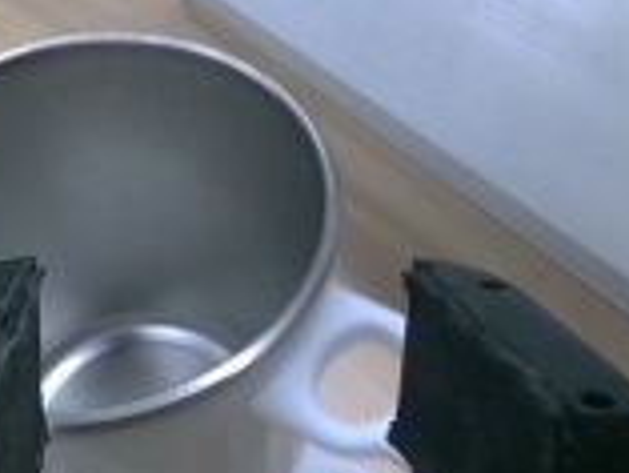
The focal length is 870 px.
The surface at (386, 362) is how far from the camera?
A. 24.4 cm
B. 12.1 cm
A

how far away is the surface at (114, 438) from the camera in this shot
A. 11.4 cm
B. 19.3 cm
A

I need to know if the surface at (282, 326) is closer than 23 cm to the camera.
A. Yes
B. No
A

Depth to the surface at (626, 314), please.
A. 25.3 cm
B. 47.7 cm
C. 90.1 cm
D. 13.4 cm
A

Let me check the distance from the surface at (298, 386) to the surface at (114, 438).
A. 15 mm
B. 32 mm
B

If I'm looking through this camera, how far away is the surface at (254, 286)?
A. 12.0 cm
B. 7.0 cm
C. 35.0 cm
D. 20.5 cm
D

